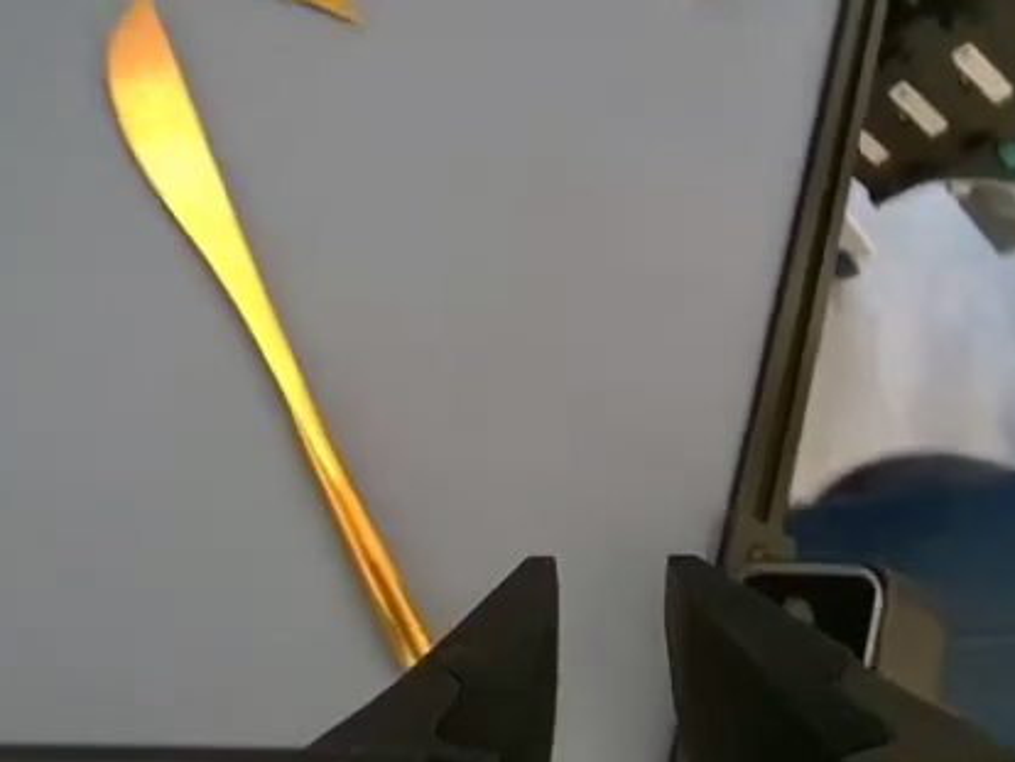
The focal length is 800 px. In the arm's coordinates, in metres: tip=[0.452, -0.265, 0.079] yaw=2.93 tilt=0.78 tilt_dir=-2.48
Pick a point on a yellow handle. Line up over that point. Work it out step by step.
Yellow handle: pixel (153, 109)
Spot straight below the gripper: (396, 604)
Offset right in the image ≈ -0.058 m
Offset up in the image ≈ 0.099 m
Image right, in the arm's axes = (cos(yaw), sin(yaw)) = (cos(2.93), sin(2.93)) = (-0.978, 0.210)
Image up, in the arm's axes = (-sin(yaw), cos(yaw)) = (-0.210, -0.978)
Move = offset right * image right + offset up * image up = -0.058 * (-0.978, 0.210) + 0.099 * (-0.210, -0.978) = (0.036, -0.109) m
Target = tip + move = (0.452, -0.265) + (0.036, -0.109) = (0.488, -0.374) m
Distance to move = sqrt(0.036^2 + (-0.109)^2) = 0.115 m
Lined up before the move (within 0.02 m)? 0.115 >= 0.02, so no
